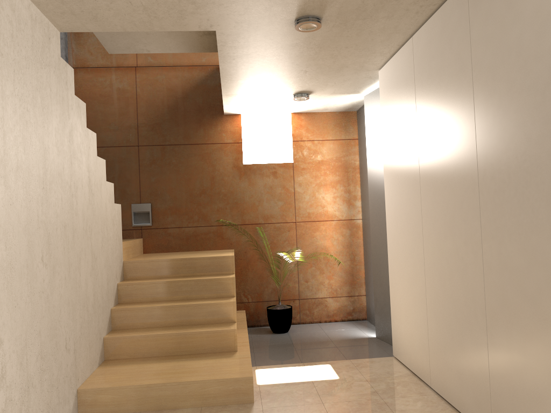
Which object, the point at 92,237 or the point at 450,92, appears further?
the point at 92,237

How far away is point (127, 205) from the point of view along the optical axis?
5530 millimetres

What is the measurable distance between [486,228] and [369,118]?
2583 mm

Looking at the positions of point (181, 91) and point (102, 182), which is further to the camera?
point (181, 91)

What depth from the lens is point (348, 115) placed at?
19.0ft

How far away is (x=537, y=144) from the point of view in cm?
205

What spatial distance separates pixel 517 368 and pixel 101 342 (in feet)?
9.52

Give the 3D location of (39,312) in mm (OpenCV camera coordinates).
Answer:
(-1276, 572, 2580)

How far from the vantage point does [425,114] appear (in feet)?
10.6

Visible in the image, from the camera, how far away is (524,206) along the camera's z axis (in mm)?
2159

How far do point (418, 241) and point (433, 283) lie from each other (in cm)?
35

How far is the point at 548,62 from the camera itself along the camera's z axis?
77.2 inches

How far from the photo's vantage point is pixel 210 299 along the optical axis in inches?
168

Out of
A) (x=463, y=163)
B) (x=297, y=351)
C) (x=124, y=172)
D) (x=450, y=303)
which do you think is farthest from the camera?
(x=124, y=172)

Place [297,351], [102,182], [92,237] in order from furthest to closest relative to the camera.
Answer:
[297,351]
[102,182]
[92,237]

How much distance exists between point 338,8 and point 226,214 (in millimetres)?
3156

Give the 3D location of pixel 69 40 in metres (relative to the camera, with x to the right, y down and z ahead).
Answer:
(-2.43, -1.96, 5.63)

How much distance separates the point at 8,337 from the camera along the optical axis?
2.22m

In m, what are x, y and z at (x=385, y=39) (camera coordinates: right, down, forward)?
(0.80, -1.21, 3.46)

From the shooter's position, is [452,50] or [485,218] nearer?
[485,218]

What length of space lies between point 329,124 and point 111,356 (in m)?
3.54

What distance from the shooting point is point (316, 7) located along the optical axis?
2.89 metres

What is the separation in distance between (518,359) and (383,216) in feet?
8.10
